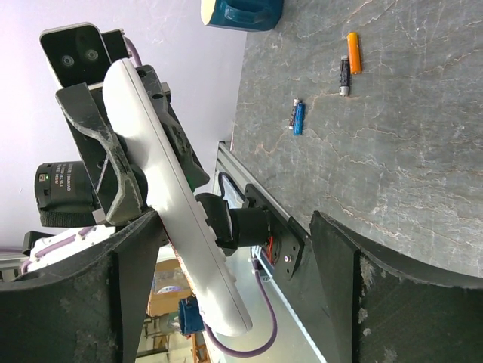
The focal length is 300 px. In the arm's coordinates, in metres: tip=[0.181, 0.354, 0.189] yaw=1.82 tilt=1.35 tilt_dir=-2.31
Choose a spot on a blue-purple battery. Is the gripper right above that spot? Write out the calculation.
Blue-purple battery: pixel (300, 107)
Going straight down, the gripper lands at: (461, 210)
Error right in the picture ≈ -0.192 m
Error up in the picture ≈ 0.135 m
Picture right, in the arm's axes = (cos(yaw), sin(yaw)) = (cos(1.82), sin(1.82)) = (-0.247, 0.969)
Picture up, in the arm's axes = (-sin(yaw), cos(yaw)) = (-0.969, -0.247)
Move = error right × picture right + error up × picture up = -0.192 × (-0.247, 0.969) + 0.135 × (-0.969, -0.247) = (-0.083, -0.219) m
Target = tip + move = (0.181, 0.354) + (-0.083, -0.219) = (0.098, 0.135) m
Length of the move = √((-0.083)² + (-0.219)²) = 0.234 m
Lined up (within 0.02 m)? 0.234 ≥ 0.02, so no
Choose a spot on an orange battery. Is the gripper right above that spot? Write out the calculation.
Orange battery: pixel (352, 39)
Going straight down, the gripper lands at: (461, 210)
Error right in the picture ≈ -0.088 m
Error up in the picture ≈ 0.176 m
Picture right, in the arm's axes = (cos(yaw), sin(yaw)) = (cos(1.82), sin(1.82)) = (-0.247, 0.969)
Picture up, in the arm's axes = (-sin(yaw), cos(yaw)) = (-0.969, -0.247)
Move = error right × picture right + error up × picture up = -0.088 × (-0.247, 0.969) + 0.176 × (-0.969, -0.247) = (-0.149, -0.129) m
Target = tip + move = (0.181, 0.354) + (-0.149, -0.129) = (0.032, 0.225) m
Length of the move = √((-0.149)² + (-0.129)²) = 0.197 m
Lined up (within 0.02 m)? 0.197 ≥ 0.02, so no
